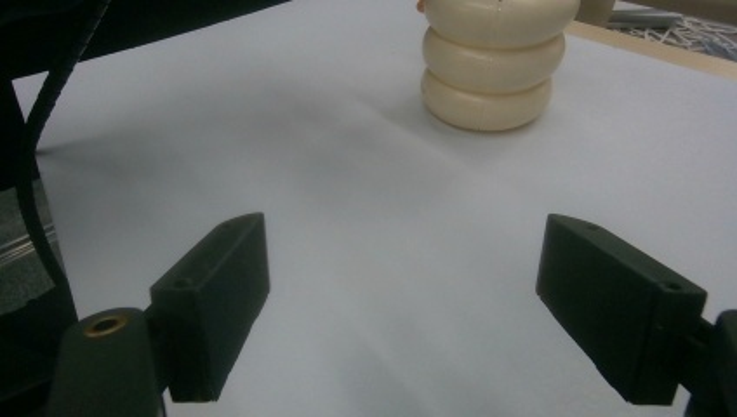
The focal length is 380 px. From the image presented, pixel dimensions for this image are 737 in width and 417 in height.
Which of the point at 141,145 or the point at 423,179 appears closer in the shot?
the point at 423,179

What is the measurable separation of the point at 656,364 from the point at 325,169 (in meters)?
0.229

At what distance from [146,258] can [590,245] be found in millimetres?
233

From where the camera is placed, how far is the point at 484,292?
0.649 feet

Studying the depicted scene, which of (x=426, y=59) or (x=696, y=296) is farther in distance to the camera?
(x=426, y=59)

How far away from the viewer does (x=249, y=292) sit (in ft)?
0.280

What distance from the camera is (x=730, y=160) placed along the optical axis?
25.7 cm

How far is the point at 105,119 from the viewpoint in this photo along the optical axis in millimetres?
339

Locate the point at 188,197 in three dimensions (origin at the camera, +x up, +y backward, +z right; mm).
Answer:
(8, -262, -125)

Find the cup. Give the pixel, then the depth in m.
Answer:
(496,61), 0.249 m

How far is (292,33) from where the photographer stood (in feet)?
1.484

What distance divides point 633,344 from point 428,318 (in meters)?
0.124

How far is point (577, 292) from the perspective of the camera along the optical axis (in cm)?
8.6

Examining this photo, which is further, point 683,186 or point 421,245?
point 683,186

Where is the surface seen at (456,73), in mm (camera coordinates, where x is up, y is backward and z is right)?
(95, -267, 63)

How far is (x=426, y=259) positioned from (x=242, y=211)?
0.410 feet

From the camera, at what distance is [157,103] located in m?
0.354

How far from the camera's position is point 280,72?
1.265 ft
